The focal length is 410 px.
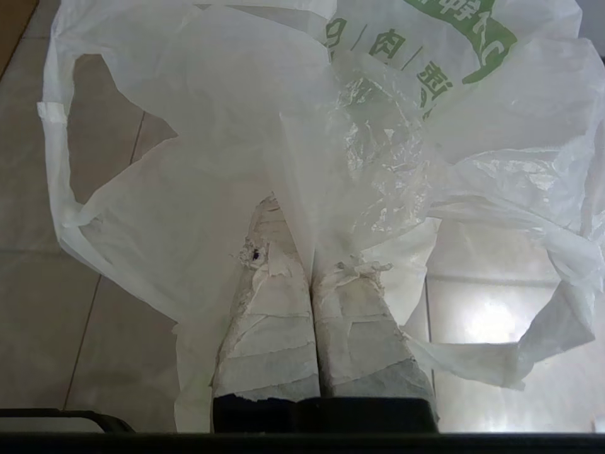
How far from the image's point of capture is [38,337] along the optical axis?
68.4cm

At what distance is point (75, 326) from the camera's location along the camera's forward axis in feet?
2.28

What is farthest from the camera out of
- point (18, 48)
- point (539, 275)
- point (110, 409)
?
point (18, 48)

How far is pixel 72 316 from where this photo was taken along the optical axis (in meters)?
0.70

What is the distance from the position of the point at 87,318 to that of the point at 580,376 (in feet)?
2.76

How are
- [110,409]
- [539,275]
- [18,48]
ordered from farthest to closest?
1. [18,48]
2. [539,275]
3. [110,409]

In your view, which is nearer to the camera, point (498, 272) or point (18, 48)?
point (498, 272)

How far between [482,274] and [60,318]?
774 mm

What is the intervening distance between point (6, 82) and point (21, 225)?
43.5cm

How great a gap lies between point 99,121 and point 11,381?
576 millimetres

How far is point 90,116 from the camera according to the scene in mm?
909

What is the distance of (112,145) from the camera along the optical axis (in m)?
0.87

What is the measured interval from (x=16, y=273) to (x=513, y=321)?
3.018ft

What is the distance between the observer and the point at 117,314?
70.9 centimetres

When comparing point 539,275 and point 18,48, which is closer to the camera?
point 539,275

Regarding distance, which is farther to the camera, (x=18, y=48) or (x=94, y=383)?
(x=18, y=48)

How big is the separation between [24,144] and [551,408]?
3.772ft

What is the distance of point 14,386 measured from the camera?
0.65m

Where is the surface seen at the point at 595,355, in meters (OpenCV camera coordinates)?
(0.478, 0.212, 0.706)

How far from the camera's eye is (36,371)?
65.9cm

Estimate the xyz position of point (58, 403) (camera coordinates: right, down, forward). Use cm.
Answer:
(-40.8, 29.5, 63.2)

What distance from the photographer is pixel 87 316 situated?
2.314 feet

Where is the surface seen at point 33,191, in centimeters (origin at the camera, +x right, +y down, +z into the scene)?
(-58.1, -7.7, 81.6)
